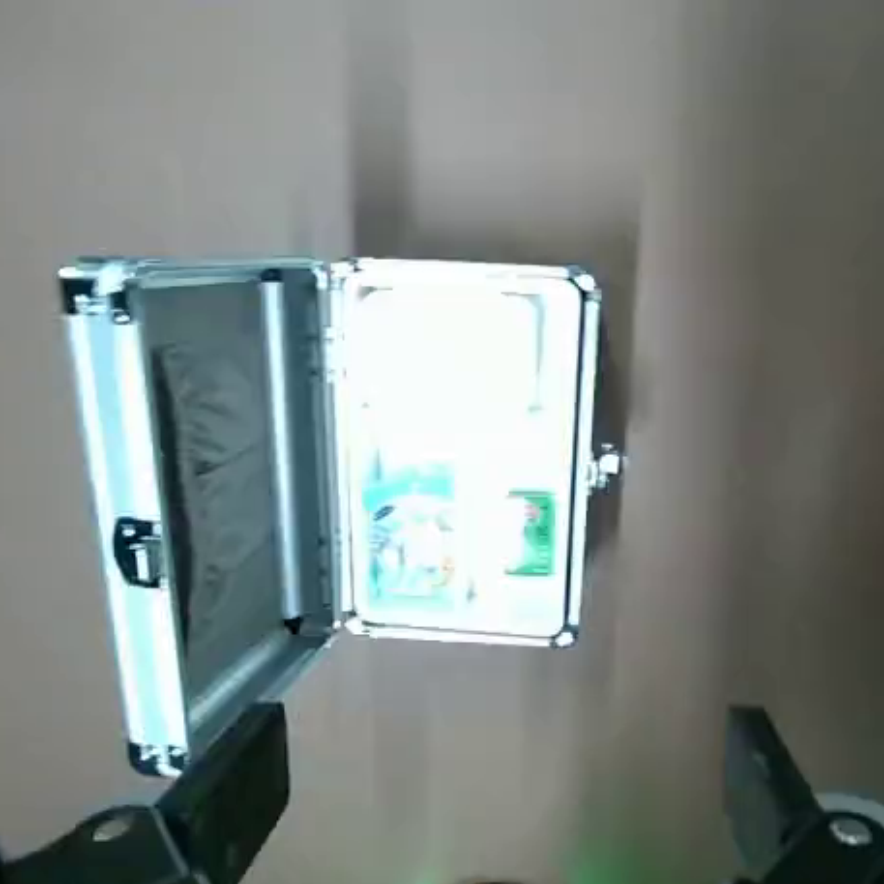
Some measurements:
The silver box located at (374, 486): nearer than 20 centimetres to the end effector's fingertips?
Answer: no
